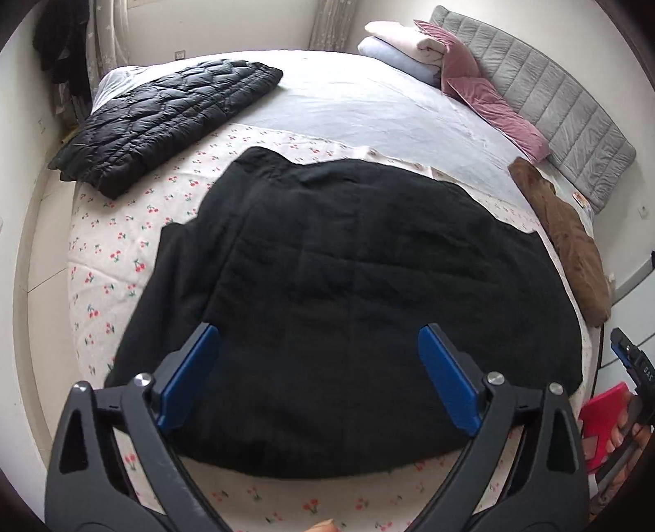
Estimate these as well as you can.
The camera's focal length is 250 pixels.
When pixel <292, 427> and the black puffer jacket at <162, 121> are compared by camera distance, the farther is the black puffer jacket at <162, 121>.
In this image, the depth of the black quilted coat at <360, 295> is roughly 8 inches.
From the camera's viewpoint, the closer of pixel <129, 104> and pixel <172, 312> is pixel <172, 312>.
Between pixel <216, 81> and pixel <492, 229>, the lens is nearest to pixel <492, 229>.
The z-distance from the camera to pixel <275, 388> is 6 inches.
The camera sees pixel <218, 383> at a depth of 6 inches.
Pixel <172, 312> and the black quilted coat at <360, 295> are 6 inches apart.
